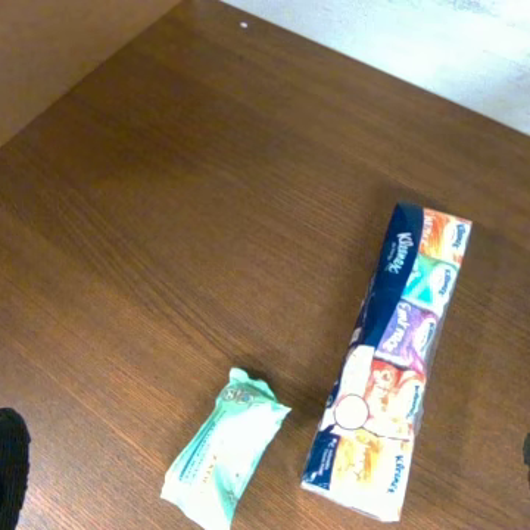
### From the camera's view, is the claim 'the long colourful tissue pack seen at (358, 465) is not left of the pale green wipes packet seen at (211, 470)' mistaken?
No.

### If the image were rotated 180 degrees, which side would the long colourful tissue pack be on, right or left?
Left.

